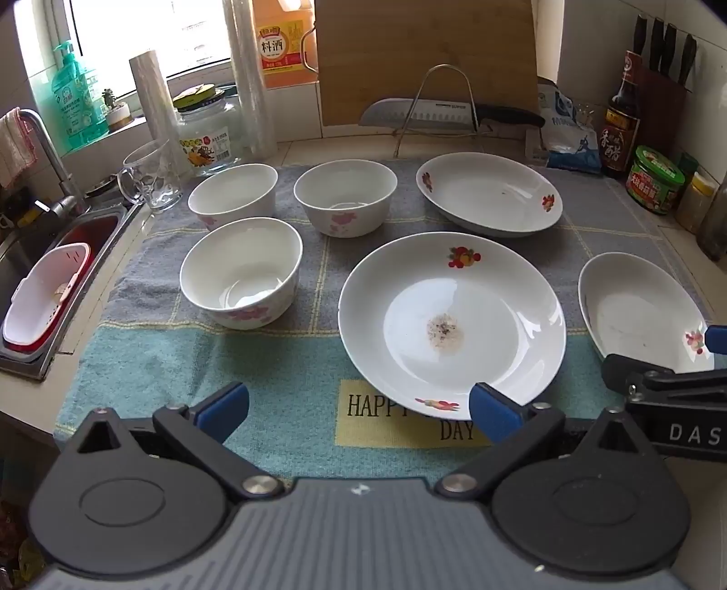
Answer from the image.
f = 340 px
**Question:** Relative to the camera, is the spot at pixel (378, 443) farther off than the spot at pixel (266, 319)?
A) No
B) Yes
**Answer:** A

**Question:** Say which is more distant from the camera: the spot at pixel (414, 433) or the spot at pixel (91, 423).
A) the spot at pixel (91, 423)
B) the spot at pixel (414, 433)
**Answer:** B

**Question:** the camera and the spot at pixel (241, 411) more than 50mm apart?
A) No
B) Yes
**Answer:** B

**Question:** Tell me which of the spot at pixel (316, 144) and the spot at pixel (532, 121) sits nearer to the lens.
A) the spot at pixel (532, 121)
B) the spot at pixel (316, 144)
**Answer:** A

